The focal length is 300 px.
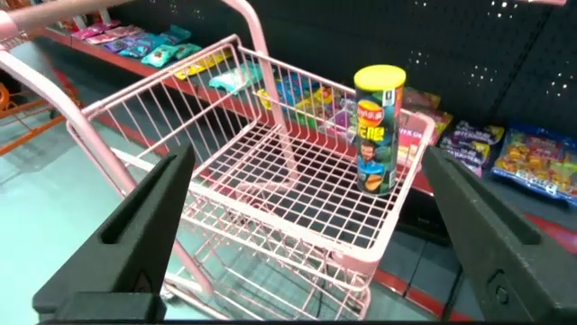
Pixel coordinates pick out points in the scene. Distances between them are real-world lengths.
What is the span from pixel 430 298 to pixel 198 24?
1.33 meters

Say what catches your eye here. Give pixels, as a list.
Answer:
- cart basket (297,190)

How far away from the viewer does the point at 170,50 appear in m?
1.17

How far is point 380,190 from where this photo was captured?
0.50 m

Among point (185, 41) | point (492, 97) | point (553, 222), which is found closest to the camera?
point (553, 222)

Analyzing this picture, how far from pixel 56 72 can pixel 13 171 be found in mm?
951

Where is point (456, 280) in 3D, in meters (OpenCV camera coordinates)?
(0.511, 0.348, 0.911)

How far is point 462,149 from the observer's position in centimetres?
73.6

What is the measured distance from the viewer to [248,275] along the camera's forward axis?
3.381ft

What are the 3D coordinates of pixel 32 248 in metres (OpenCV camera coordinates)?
(-1.089, 0.335, 1.208)

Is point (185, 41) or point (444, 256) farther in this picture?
point (185, 41)

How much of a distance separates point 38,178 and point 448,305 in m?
1.90

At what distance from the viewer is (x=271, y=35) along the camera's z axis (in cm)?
104.6

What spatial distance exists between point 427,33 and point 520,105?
0.30 meters

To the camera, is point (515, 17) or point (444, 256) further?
point (444, 256)

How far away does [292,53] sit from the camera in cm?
104.4

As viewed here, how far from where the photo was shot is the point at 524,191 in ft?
2.11

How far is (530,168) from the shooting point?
659 millimetres
